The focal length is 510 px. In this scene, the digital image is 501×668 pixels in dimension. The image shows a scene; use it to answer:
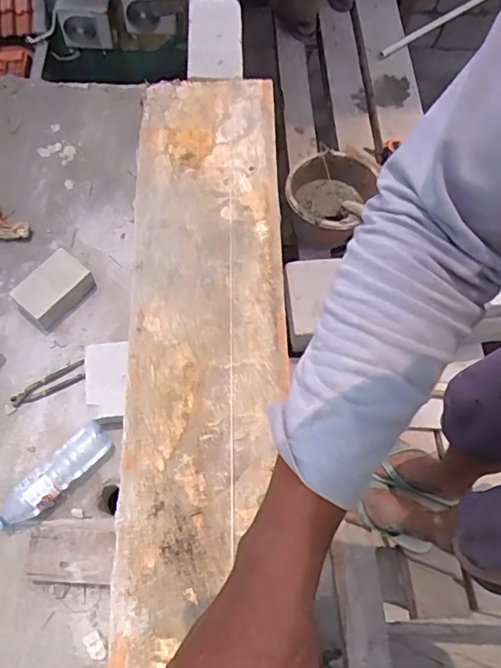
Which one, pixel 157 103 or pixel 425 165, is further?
pixel 157 103

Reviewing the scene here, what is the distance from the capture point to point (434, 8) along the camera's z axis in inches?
86.47

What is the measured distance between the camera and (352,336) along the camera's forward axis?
296 mm

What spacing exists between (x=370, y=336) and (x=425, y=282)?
0.044m

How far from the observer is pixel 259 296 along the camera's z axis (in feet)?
1.867

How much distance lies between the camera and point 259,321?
1.841 ft

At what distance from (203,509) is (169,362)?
0.513 feet

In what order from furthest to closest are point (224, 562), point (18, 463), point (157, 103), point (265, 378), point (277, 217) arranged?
point (18, 463) > point (157, 103) > point (277, 217) > point (265, 378) > point (224, 562)

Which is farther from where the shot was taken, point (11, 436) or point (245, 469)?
point (11, 436)

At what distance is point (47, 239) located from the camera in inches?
58.14

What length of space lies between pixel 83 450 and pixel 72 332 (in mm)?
341

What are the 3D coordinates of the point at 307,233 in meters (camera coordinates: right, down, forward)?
(0.153, -0.273, 1.423)

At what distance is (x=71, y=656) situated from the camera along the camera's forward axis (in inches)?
43.27

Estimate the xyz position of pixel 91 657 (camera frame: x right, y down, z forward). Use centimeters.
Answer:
(-36.0, 73.5, 109.8)

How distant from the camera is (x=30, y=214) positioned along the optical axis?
150.3 centimetres

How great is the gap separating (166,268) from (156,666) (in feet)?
1.309

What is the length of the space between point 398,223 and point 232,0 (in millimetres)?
636

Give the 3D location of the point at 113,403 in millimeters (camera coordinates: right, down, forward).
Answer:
(-351, 179, 1272)

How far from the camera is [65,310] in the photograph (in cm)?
138.5

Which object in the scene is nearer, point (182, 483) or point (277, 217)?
point (182, 483)

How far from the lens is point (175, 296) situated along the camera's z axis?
570mm

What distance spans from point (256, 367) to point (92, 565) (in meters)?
0.855

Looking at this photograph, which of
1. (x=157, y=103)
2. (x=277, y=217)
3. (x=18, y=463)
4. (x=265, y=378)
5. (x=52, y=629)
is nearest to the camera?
(x=265, y=378)
